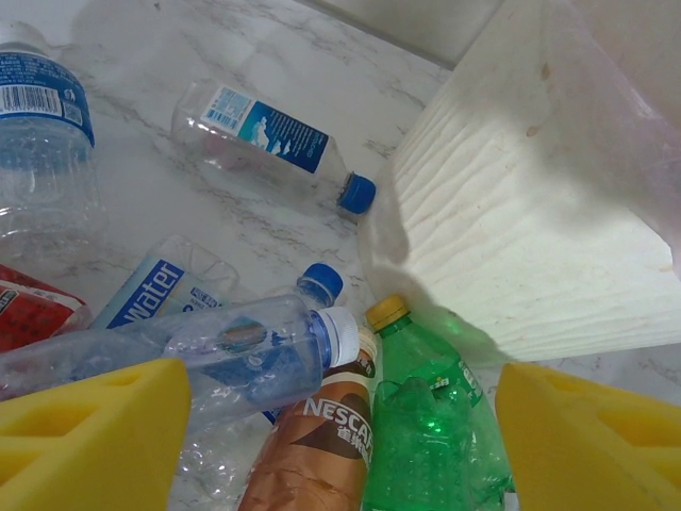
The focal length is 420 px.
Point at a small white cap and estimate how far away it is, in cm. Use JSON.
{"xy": [19, 32], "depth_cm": 26.7}
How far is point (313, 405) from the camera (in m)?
0.23
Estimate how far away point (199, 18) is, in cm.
39.4
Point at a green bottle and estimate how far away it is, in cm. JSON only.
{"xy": [415, 353], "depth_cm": 29.8}
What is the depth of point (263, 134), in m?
0.30
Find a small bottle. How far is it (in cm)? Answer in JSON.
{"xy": [232, 132], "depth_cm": 29.8}
